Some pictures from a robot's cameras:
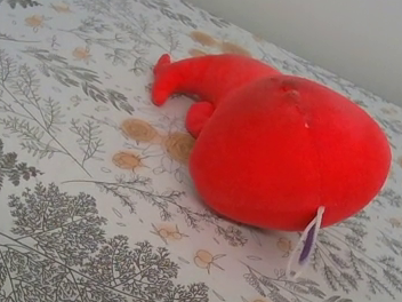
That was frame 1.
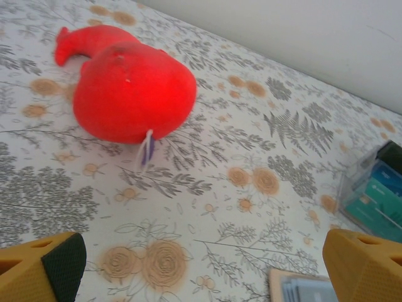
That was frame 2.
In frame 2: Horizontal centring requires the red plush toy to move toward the right.
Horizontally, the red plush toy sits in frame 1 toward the right.
